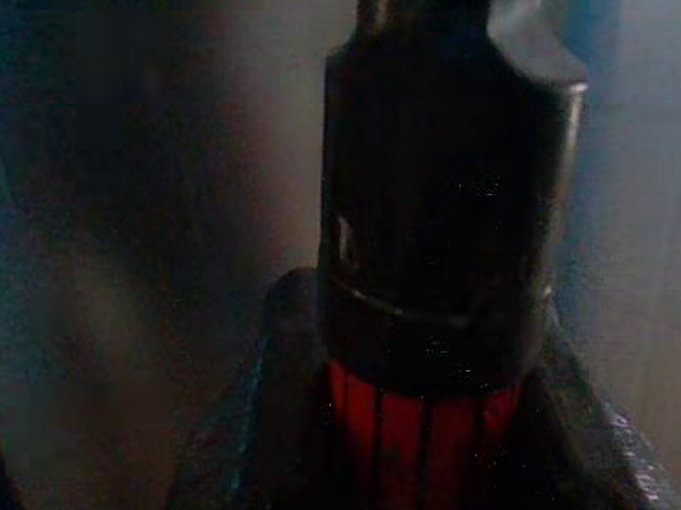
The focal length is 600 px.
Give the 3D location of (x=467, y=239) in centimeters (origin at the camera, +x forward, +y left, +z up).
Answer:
(5.3, -1.1, 0.1)

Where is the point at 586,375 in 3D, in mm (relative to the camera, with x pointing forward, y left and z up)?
(64, -27, -13)

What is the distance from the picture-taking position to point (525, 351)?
6.0 centimetres

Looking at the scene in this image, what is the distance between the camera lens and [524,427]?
0.06 meters

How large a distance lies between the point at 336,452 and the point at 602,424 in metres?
0.03

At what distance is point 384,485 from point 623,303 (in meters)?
0.71

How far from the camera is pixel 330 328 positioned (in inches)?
2.46

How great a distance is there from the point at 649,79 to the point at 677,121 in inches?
2.07

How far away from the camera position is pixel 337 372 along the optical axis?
64 millimetres

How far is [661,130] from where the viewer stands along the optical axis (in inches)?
23.81

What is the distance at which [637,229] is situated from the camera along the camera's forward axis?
0.66 m

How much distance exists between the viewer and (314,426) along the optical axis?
6.0cm

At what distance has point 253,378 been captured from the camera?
66mm

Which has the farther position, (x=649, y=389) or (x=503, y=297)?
(x=649, y=389)

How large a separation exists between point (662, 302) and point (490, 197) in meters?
0.70

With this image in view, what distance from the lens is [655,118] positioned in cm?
60.7

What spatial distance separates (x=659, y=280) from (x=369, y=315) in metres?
0.69

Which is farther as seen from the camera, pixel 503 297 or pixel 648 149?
pixel 648 149

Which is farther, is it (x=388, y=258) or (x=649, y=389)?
(x=649, y=389)

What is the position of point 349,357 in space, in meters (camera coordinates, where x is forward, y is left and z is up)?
(0.061, -0.001, -0.011)

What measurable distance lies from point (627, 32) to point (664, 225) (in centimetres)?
20.7
